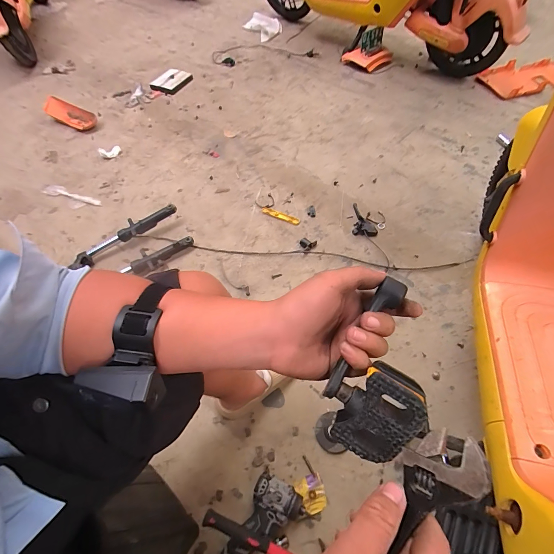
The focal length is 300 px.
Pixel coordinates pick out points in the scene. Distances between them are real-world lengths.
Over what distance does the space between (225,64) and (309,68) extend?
532mm

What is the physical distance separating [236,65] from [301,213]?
4.414 ft

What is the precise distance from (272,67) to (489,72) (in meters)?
1.263

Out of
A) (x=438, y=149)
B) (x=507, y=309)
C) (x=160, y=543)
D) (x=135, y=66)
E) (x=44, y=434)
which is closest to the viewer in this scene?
(x=44, y=434)

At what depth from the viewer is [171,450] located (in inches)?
30.75

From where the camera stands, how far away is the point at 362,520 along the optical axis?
207mm

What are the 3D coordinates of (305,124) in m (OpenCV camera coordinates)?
(0.147, -0.790, 1.569)

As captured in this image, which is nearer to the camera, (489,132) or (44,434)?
(44,434)

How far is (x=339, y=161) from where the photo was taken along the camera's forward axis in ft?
4.462

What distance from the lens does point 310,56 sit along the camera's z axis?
198.9 centimetres

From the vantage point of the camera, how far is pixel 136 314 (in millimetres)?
273

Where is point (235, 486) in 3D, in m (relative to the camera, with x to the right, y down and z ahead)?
(-0.100, 0.506, 0.731)

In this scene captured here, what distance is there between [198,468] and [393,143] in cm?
148.0

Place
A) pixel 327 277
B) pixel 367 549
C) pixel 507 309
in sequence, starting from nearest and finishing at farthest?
pixel 367 549
pixel 327 277
pixel 507 309

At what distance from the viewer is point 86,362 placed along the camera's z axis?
27.2 cm

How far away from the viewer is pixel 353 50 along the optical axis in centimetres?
189.0

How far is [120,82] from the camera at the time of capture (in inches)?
68.32

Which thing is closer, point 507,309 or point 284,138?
point 507,309

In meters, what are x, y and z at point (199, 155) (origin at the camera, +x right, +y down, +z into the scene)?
(-0.355, -0.553, 1.381)

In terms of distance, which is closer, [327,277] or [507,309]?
[327,277]

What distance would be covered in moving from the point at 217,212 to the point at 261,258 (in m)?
0.290

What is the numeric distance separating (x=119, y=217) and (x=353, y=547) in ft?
4.262

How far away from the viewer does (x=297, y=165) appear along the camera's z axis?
1339mm
